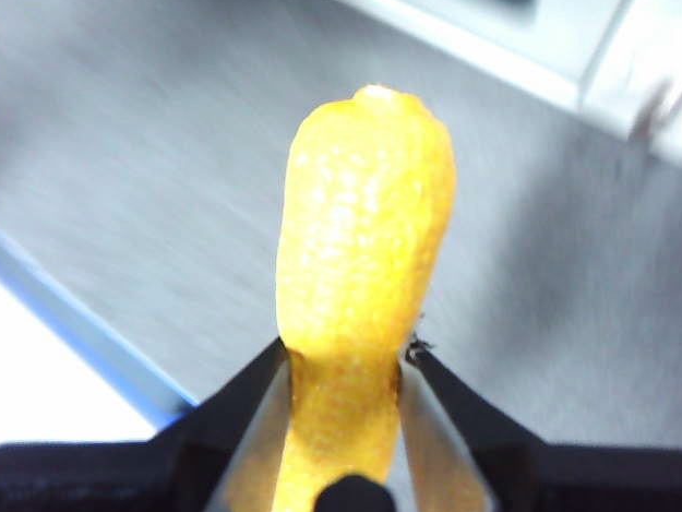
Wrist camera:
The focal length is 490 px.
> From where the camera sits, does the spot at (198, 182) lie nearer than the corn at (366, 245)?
no
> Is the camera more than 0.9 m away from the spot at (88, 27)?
no
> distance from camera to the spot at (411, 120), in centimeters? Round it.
Roughly 10 cm from the viewpoint.
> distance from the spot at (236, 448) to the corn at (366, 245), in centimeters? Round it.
I'd say 4 cm.
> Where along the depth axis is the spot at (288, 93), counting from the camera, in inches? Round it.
Somewhere near 13 in.
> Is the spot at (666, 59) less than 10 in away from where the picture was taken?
yes
